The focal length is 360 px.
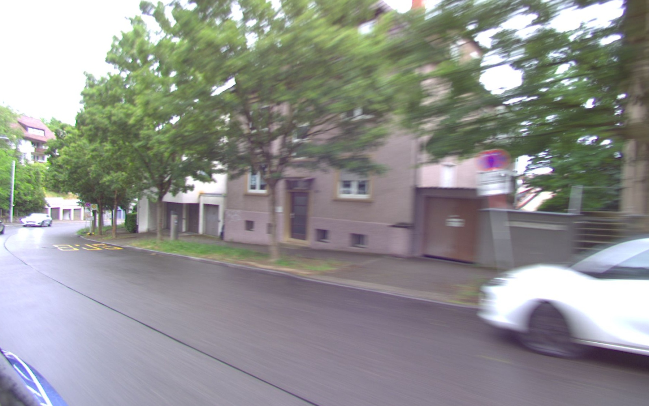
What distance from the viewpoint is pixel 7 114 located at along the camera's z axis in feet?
202

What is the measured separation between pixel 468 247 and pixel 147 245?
581 inches

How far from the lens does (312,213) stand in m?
15.7

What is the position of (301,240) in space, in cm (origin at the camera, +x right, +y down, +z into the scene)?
(-107, 165, 1629)

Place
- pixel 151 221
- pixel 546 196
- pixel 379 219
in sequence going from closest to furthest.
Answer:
pixel 379 219 → pixel 151 221 → pixel 546 196

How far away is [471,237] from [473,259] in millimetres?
684

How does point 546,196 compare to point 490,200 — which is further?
point 546,196

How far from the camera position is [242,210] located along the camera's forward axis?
62.3 ft

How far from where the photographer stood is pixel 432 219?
1251 cm

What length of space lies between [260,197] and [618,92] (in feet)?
47.7

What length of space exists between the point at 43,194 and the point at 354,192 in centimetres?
6123

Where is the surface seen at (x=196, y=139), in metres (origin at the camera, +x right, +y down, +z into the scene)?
(-4.43, -2.15, 12.44)

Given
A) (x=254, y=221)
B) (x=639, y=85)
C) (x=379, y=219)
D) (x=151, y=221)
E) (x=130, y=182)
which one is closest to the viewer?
(x=639, y=85)

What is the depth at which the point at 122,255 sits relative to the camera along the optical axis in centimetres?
1473

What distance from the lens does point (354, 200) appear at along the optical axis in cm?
1411

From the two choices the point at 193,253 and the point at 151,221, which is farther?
the point at 151,221

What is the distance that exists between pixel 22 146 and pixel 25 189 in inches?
737

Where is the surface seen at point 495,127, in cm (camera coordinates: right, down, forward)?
(403, -172, 854)

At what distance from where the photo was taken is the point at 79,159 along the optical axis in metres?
24.5

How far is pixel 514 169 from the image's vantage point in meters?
22.3

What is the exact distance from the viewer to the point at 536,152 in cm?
858

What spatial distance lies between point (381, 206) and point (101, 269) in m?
9.18

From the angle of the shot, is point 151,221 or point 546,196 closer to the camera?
point 151,221
